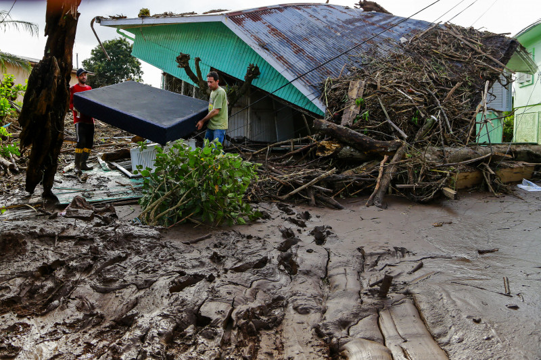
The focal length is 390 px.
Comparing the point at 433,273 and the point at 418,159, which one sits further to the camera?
the point at 418,159

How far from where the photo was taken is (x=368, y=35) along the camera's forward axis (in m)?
13.5

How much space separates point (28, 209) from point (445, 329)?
5.53 m

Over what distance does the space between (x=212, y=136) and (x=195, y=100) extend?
0.75 meters

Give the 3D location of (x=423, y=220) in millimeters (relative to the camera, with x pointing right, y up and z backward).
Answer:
(2335, -619, -5980)

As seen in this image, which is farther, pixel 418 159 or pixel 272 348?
pixel 418 159

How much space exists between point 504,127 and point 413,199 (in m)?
15.9

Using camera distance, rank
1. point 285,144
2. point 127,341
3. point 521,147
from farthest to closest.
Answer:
point 285,144
point 521,147
point 127,341

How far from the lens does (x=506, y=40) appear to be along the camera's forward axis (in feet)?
40.5

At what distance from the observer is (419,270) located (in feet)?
12.6

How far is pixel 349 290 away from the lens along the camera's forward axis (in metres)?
3.39

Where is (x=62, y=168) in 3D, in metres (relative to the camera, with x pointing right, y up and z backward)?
(-4.48, 0.25, -8.45)

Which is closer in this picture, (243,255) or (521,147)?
(243,255)

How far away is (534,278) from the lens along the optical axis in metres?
3.62

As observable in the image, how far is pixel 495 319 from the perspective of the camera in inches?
111

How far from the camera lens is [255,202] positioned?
22.3 feet

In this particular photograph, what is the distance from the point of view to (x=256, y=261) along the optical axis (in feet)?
13.3

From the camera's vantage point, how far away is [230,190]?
531cm

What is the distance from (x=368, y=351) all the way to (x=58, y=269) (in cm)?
279

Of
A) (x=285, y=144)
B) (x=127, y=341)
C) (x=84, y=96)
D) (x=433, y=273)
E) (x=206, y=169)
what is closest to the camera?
(x=127, y=341)

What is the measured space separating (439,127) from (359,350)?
730 cm

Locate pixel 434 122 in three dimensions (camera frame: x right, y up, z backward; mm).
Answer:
(3580, 1255, -8562)

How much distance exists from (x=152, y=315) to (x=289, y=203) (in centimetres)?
421
